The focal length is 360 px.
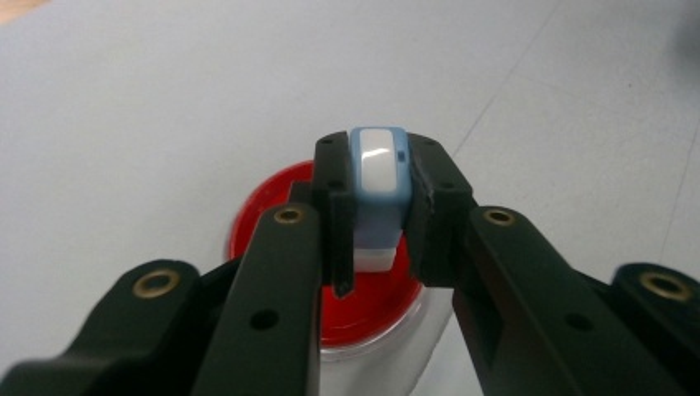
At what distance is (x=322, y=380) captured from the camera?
12.2 centimetres

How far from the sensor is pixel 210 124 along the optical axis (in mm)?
184

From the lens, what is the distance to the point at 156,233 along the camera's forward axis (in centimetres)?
15.2

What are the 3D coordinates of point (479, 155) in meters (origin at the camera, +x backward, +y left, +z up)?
(-0.171, -0.062, 0.020)

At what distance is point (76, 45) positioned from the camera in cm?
21.9

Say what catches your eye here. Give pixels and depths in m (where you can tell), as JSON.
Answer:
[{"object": "blue-white case", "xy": [377, 175], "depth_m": 0.098}, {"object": "red dish", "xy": [271, 200]}]

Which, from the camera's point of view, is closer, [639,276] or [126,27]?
[639,276]

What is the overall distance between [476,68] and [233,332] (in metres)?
0.199

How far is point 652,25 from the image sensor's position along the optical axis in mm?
221

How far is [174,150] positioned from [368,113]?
9.9cm

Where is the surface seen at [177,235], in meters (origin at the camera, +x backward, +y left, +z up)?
(-0.152, 0.073, -0.016)

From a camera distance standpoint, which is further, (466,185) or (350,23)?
(350,23)

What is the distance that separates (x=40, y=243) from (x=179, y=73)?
111mm

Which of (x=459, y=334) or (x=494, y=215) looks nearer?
(x=494, y=215)

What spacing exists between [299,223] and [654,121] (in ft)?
0.656

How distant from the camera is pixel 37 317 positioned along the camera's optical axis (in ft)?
0.442

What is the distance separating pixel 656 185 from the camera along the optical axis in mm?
160

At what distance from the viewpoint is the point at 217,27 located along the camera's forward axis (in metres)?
0.228
